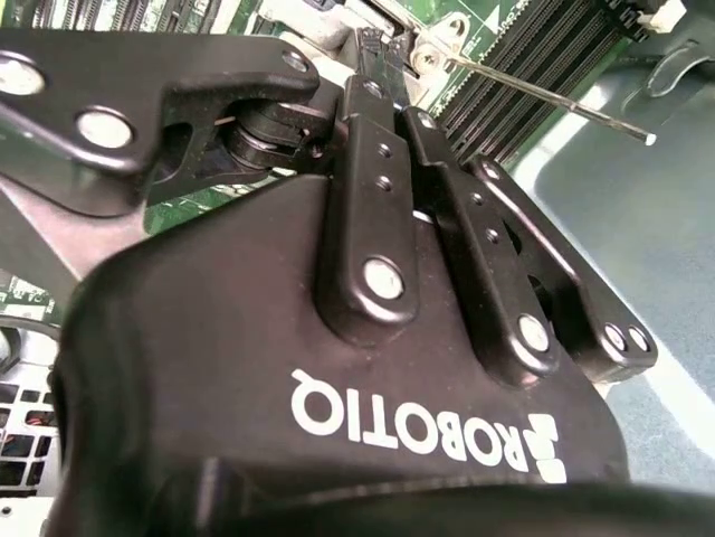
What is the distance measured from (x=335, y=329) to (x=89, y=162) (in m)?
0.045

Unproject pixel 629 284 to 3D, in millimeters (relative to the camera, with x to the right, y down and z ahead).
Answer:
(92, 6, 146)

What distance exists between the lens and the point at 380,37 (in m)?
0.141

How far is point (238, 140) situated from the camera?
11.7 cm

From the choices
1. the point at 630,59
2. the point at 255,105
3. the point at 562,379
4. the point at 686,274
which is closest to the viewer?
the point at 562,379

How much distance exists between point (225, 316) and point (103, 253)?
2.6 cm

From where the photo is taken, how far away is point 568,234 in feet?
0.559

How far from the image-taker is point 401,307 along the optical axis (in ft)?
0.228

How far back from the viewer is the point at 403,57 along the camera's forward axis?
0.147 meters

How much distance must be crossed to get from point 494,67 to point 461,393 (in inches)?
5.09

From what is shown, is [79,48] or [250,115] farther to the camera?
[250,115]

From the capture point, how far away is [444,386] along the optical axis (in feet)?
0.243

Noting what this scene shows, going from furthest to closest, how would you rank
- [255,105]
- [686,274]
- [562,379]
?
[686,274]
[255,105]
[562,379]

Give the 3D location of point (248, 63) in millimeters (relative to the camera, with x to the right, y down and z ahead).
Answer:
(-25, -48, 104)

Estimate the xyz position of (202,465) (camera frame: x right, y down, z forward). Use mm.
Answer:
(-17, 23, 50)

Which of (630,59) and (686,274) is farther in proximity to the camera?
(630,59)

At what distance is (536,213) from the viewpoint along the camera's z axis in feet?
0.408

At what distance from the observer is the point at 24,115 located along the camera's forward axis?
0.063 m

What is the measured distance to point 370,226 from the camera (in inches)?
3.10

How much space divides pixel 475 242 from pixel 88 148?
0.071 metres

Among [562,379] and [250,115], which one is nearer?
[562,379]

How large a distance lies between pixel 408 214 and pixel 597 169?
0.118 meters
